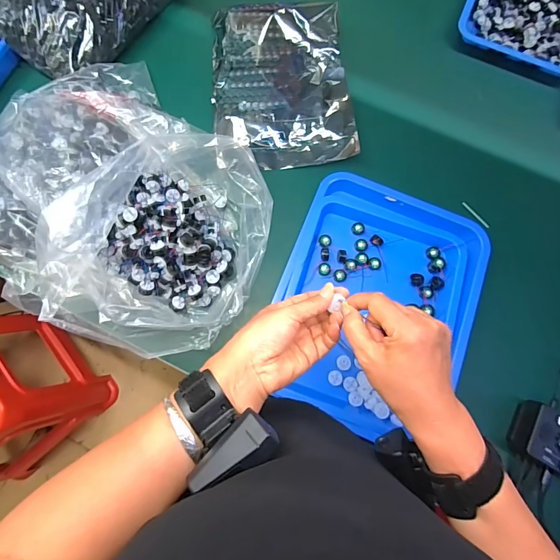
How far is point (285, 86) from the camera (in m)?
0.68
